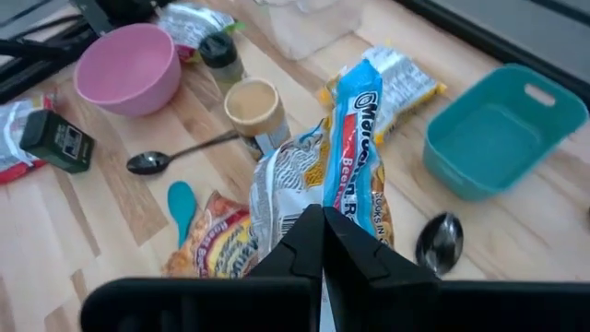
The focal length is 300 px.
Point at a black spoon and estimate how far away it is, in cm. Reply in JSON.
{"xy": [439, 245], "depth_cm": 30.6}
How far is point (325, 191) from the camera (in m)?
0.119
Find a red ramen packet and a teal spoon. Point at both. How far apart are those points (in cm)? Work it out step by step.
Red ramen packet: pixel (19, 161), depth ≈ 43.8 cm
Teal spoon: pixel (181, 195), depth ≈ 38.4 cm
Gap across the image ≈ 26.4 cm
Depth gap = 43.8 - 38.4 = 5.4 cm
Total distance = sqrt(gap across the image^2 + depth gap^2) = sqrt(26.4^2 + 5.4^2) = 26.9 cm
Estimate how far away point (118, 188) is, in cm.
41.8
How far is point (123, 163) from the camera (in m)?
0.435
